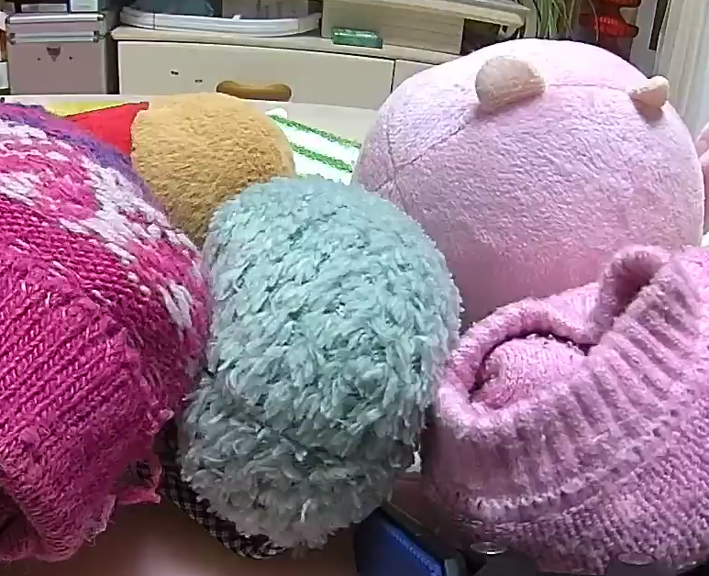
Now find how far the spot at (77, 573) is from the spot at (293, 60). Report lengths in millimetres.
1144 mm
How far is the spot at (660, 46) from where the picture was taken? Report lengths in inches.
47.6 in
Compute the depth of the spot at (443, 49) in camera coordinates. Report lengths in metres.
1.218 m
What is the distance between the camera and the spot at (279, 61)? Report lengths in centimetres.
117.5 cm
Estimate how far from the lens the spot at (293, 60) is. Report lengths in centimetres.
117.4 cm
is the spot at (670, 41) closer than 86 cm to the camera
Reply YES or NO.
NO
